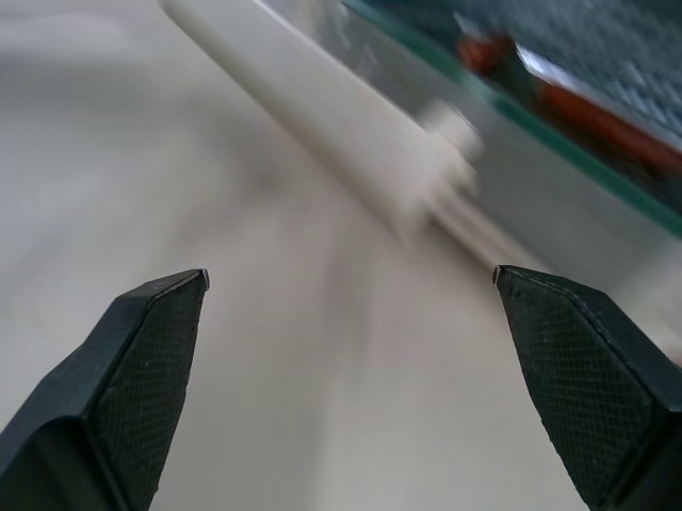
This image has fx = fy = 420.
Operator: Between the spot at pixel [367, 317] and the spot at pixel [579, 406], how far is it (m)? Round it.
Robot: 0.13 meters
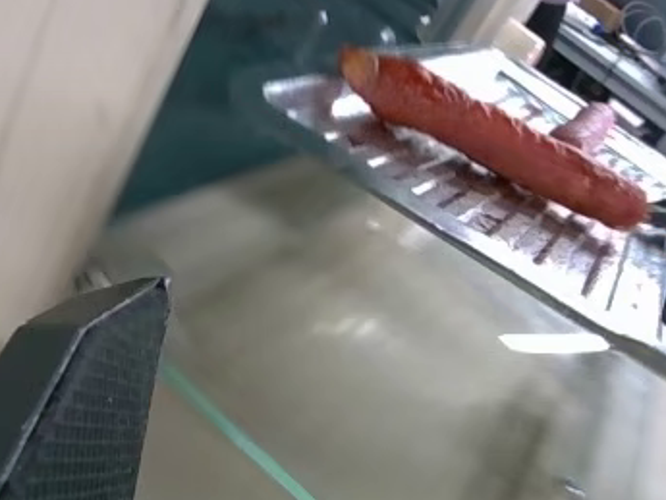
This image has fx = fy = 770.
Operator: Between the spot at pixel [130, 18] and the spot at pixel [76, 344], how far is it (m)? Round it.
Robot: 0.09 meters
